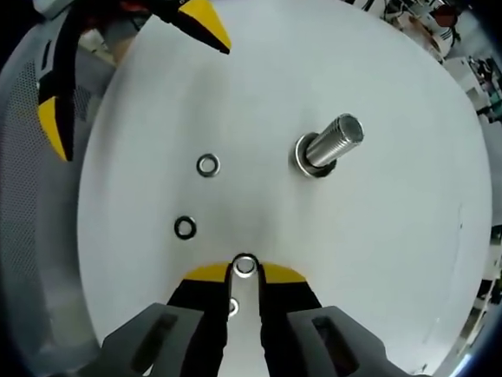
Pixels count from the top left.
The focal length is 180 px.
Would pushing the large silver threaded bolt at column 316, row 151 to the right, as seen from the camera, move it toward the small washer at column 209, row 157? no
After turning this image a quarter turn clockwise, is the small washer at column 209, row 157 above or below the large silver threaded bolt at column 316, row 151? above
